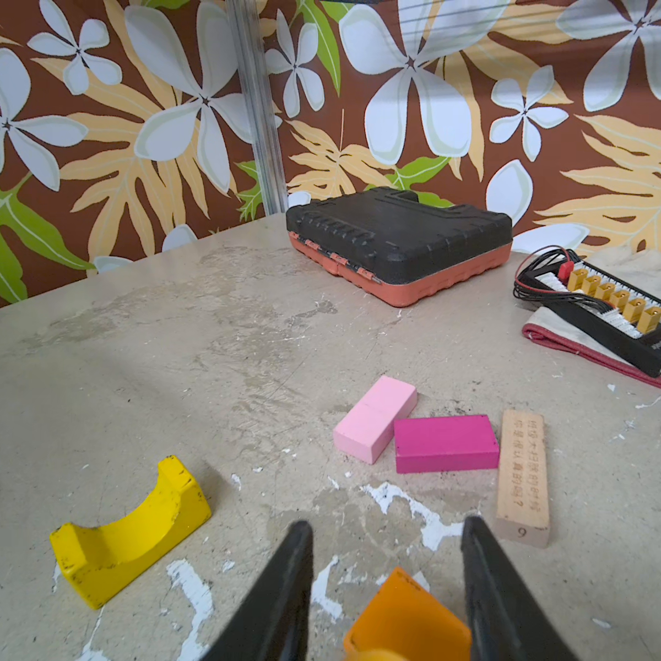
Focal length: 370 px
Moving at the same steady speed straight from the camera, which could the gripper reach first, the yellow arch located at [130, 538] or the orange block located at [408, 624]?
the orange block
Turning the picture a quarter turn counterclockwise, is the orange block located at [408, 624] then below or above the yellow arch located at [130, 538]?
above
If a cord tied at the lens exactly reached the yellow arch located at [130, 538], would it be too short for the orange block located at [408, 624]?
no
